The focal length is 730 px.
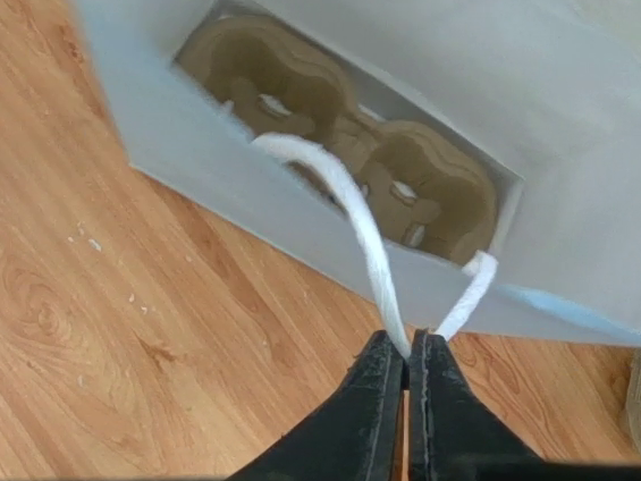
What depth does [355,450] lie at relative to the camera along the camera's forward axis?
0.277 feet

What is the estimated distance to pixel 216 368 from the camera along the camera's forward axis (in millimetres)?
450

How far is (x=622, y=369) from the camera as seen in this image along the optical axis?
512 millimetres

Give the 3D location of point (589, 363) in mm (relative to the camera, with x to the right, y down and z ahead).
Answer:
(194, 89, 507)

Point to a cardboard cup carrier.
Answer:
(343, 117)

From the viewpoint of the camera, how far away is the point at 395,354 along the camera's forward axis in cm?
12.5

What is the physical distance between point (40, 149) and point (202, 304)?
132 mm

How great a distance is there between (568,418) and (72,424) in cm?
32.1

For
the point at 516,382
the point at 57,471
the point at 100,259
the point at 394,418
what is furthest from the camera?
the point at 516,382

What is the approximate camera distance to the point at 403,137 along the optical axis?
0.414m

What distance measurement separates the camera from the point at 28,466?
0.417 m

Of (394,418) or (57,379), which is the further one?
(57,379)

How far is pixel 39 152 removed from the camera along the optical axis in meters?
0.454

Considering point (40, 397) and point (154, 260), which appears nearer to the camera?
point (40, 397)

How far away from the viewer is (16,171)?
1.475 feet

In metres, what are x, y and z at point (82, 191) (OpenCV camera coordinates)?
(-0.140, -0.029, 0.455)
